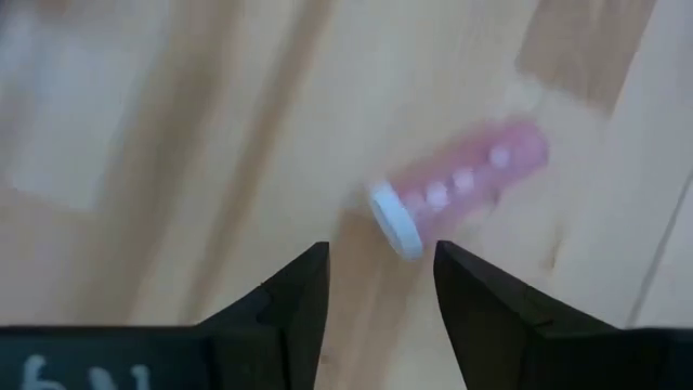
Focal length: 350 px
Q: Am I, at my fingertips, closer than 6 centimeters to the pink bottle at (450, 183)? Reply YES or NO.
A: YES
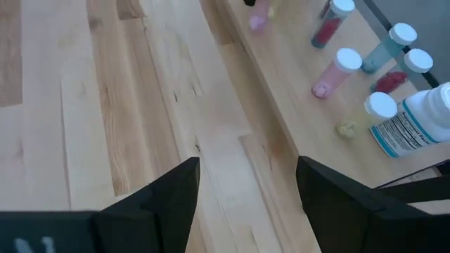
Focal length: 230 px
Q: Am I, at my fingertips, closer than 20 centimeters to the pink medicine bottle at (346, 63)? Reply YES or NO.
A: YES
